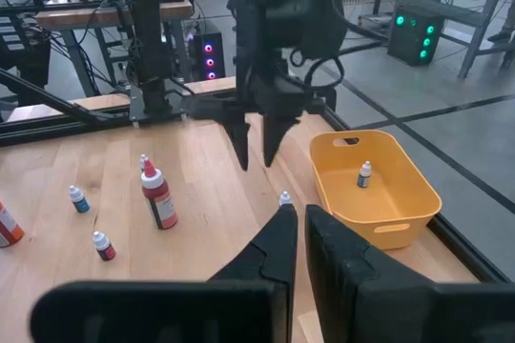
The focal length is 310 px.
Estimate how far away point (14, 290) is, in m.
0.395
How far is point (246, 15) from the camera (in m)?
0.349
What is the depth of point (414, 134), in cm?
222.4
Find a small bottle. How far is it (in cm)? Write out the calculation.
Pixel: (77, 196)
Endpoints: (72, 186), (85, 211)
Span in the image = √((85 − 72)² + (211 − 186)²) = 28 px
Actual span ≈ 4.6 cm
Distance = focal length × actual span / span in the image = 310 × 4.6 / 28 = 50.9 cm
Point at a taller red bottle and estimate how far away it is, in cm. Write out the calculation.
Pixel: (155, 191)
Endpoints: (146, 197), (168, 190)
Span in the image = √((168 − 146)² + (197 − 190)²) = 23 px
Actual span ≈ 3.1 cm
Distance = focal length × actual span / span in the image = 310 × 3.1 / 23 = 41.8 cm
